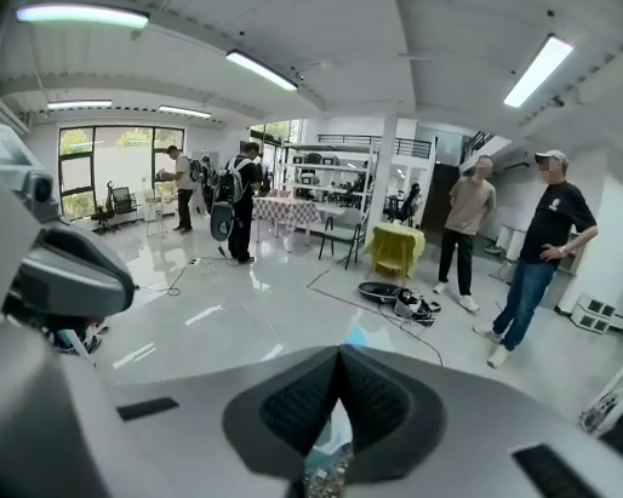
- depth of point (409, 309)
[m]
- I'd estimate 1.462 meters.
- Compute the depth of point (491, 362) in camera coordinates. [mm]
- Looks like 869 millimeters.
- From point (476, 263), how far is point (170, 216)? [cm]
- 744.8 centimeters or so.
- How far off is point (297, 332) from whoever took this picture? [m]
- Close to 1.344 meters.
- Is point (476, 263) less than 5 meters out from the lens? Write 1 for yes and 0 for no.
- 1
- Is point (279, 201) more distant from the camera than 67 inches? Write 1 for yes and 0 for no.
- 1
